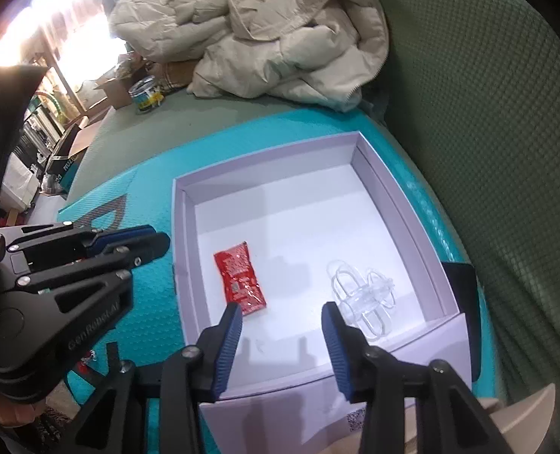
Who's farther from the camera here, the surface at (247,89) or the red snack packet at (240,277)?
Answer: The surface at (247,89).
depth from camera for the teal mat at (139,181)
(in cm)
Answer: 32.9cm.
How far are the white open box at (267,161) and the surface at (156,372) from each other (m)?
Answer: 0.231m.
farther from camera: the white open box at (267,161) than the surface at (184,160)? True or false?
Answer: False.
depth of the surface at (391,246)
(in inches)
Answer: 9.2in.
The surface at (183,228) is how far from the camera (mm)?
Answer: 227mm.
